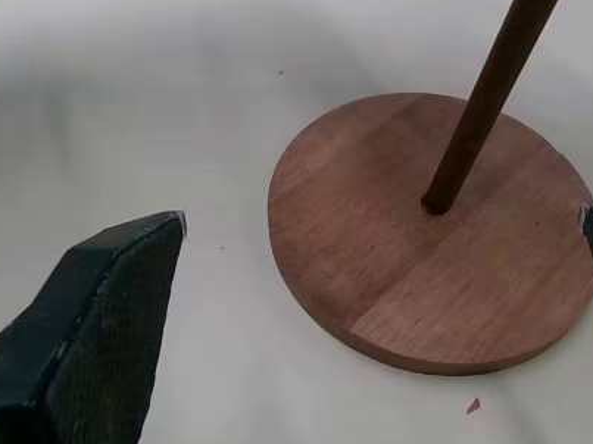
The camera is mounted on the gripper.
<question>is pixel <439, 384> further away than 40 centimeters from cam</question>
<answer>No</answer>
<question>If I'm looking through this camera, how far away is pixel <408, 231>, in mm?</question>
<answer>Around 232 millimeters</answer>
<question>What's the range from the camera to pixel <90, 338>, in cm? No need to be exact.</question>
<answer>Around 7 centimeters</answer>
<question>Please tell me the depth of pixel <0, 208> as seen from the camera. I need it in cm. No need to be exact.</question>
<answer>Around 25 centimeters</answer>
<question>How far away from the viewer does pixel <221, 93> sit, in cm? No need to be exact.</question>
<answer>Around 29 centimeters</answer>
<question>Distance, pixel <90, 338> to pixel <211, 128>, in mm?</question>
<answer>Around 217 millimeters</answer>
